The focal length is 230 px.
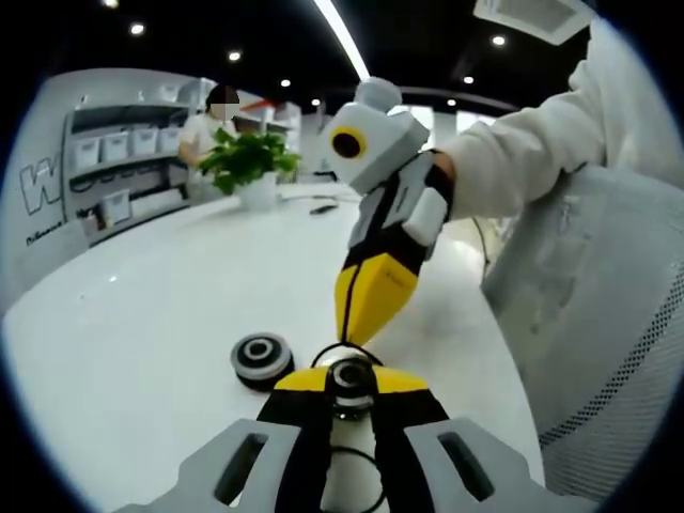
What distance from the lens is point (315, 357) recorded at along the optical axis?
14.4cm

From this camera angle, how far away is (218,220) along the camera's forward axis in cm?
60.7

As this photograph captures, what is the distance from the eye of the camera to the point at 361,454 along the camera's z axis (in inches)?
3.48

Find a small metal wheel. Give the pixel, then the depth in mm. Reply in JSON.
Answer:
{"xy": [351, 377], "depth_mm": 119}

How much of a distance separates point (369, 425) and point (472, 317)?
14.7cm

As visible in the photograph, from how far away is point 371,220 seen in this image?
0.531ft

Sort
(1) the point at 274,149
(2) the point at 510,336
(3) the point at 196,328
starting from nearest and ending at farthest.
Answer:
(3) the point at 196,328 → (2) the point at 510,336 → (1) the point at 274,149

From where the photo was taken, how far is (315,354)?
0.529 feet

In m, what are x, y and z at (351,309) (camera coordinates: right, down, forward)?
(0.002, 0.025, 0.119)

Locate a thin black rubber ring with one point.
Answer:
[368, 350]

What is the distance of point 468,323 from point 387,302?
4.93 inches

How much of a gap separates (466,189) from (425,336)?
5.28 inches

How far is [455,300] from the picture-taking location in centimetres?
22.4

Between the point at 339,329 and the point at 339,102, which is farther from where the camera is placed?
the point at 339,102

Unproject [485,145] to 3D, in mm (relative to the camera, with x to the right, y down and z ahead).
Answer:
(129, -109, 163)

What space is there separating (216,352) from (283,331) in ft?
0.204

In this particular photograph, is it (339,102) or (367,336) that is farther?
(339,102)

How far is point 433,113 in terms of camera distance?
403.6cm

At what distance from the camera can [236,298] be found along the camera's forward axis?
22.8 cm
